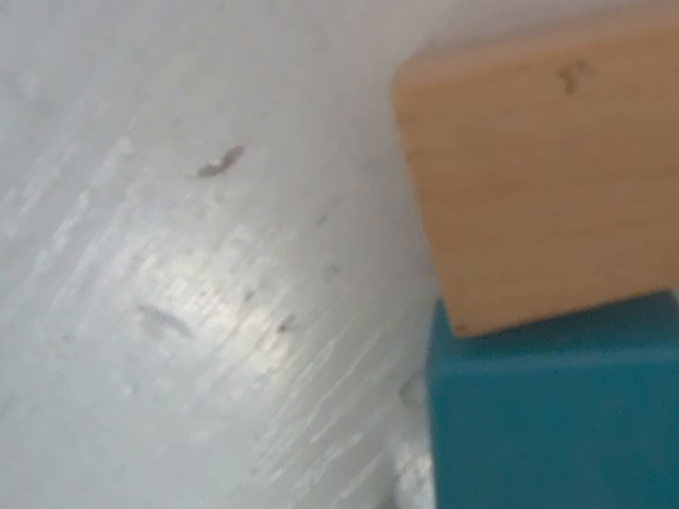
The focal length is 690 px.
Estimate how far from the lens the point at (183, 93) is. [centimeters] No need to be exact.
The point at (183, 93) sits about 8cm away.
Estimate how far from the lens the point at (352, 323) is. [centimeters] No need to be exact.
The point at (352, 323) sits about 9cm away.
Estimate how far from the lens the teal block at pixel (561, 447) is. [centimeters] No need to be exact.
The teal block at pixel (561, 447) sits about 7cm away.
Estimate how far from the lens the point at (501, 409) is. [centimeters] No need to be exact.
The point at (501, 409) sits about 7cm away.
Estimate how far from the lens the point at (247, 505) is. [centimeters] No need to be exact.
The point at (247, 505) sits about 10cm away.
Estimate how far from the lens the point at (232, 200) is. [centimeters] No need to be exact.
The point at (232, 200) sits about 8cm away.
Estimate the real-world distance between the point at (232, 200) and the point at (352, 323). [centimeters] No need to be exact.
approx 2cm
